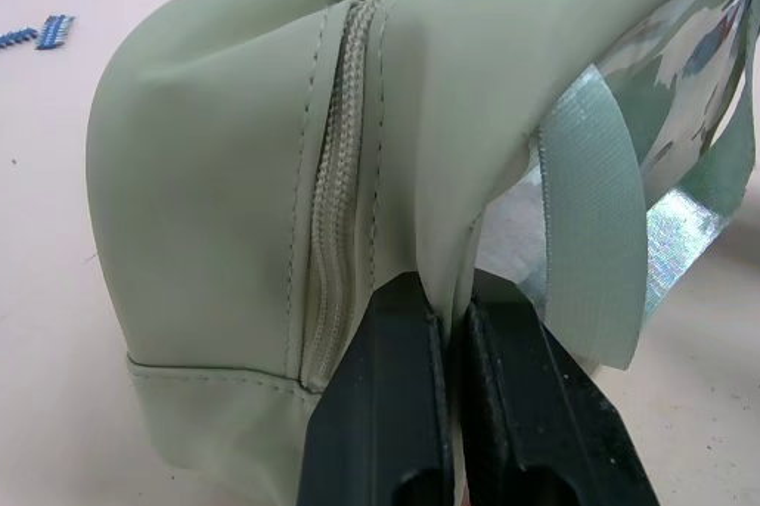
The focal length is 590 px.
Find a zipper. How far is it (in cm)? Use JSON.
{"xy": [335, 183], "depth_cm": 9.8}
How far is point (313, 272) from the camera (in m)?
0.11
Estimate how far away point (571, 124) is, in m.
0.09
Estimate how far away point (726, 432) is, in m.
0.21
